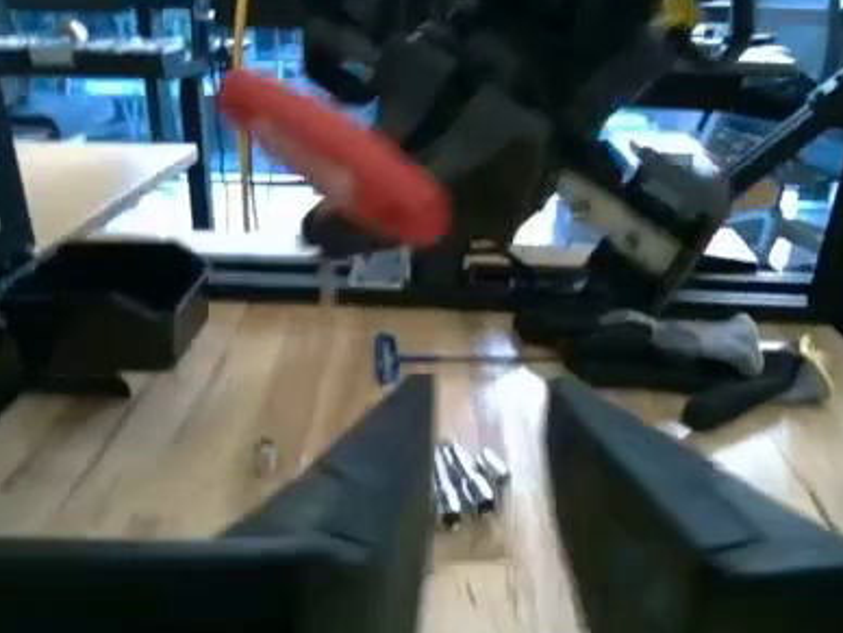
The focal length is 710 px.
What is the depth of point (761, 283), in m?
0.666
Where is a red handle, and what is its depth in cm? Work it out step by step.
Position in the image: (383, 190)
Endpoints: (235, 70), (439, 236)
Size in pixels = sqrt((439 - 235)^2 + (236 - 70)^2) = 263 px
Physical size: about 7.1 cm
Depth = focal length * physical size / size in pixels = 710 * 7.1 / 263 = 19.2 cm
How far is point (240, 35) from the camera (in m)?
0.875
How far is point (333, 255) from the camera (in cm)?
22.3
